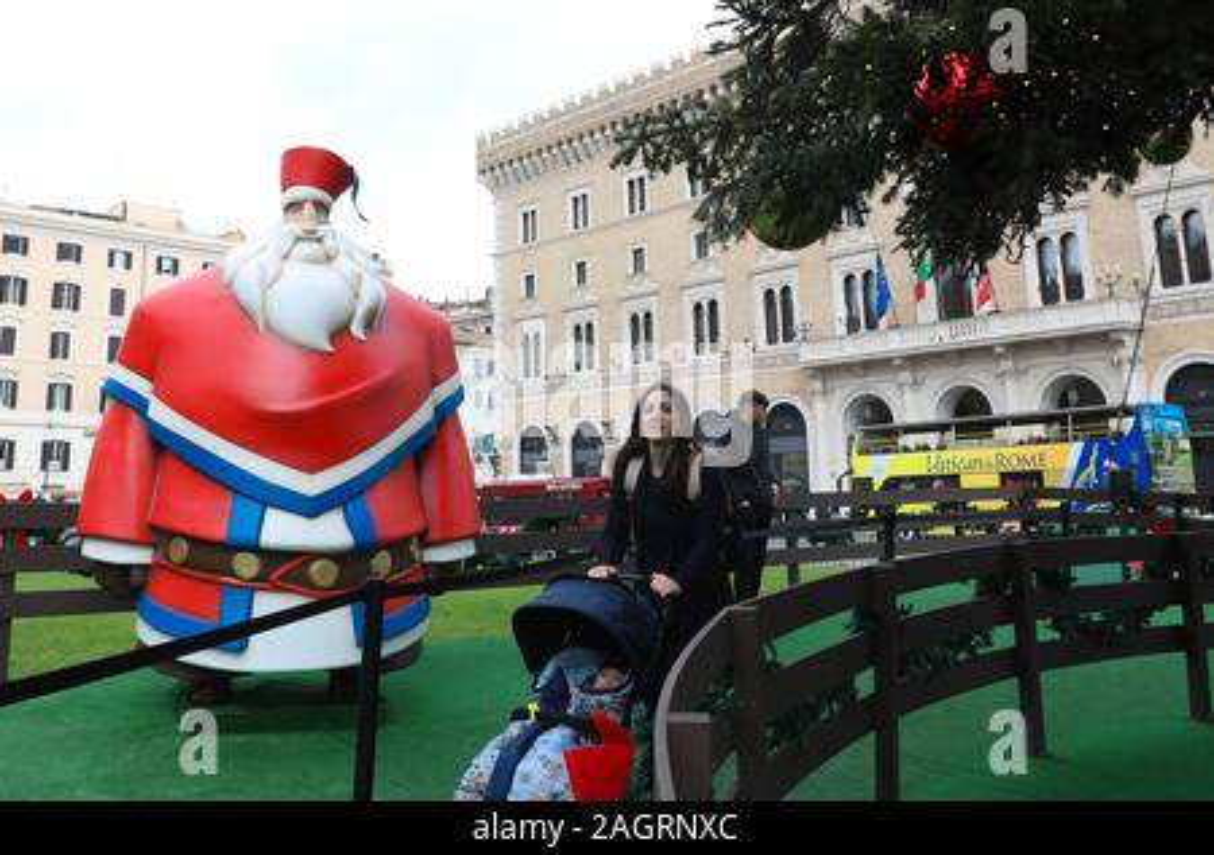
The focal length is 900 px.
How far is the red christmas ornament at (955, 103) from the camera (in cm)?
316.0
